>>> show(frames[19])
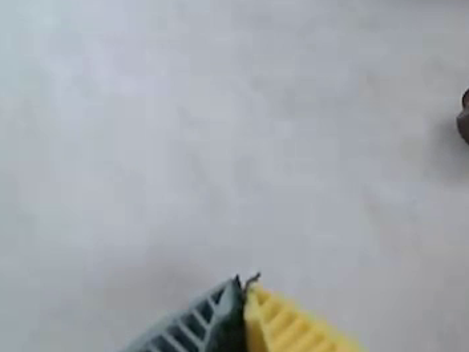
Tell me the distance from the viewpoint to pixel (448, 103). about 17 cm
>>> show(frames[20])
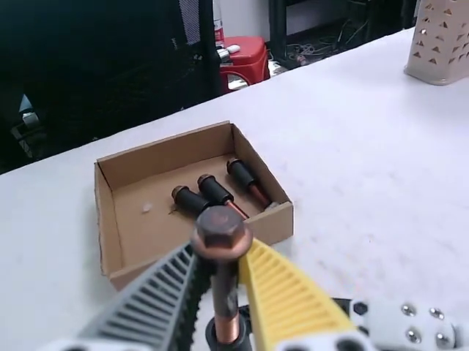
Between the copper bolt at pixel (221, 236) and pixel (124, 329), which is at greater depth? the copper bolt at pixel (221, 236)
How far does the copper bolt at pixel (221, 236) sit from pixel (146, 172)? about 24 cm
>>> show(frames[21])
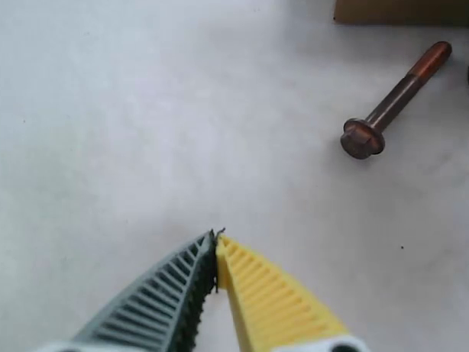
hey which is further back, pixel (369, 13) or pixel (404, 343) pixel (369, 13)
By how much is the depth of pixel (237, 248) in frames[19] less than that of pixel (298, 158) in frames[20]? 21 cm
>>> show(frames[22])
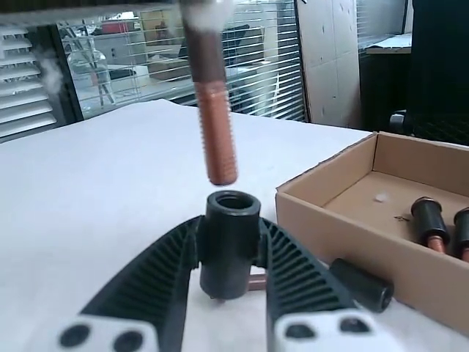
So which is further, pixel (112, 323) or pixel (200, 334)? pixel (200, 334)
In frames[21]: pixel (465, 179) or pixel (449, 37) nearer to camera pixel (465, 179)
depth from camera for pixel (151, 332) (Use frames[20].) about 8 cm
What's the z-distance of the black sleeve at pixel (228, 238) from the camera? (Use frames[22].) about 12 cm
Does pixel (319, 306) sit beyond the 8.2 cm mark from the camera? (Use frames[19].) yes
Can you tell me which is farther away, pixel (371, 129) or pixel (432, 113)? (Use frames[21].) pixel (432, 113)
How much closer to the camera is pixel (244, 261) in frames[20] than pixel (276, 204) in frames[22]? 15 cm
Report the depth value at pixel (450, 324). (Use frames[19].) about 15 cm
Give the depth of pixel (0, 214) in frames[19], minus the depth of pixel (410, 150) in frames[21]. 3 cm
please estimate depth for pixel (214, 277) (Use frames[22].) about 12 cm
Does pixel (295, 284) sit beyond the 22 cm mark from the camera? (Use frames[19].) no
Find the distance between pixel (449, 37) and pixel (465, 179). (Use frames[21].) about 8 cm
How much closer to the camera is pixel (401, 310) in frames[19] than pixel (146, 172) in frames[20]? 18 cm
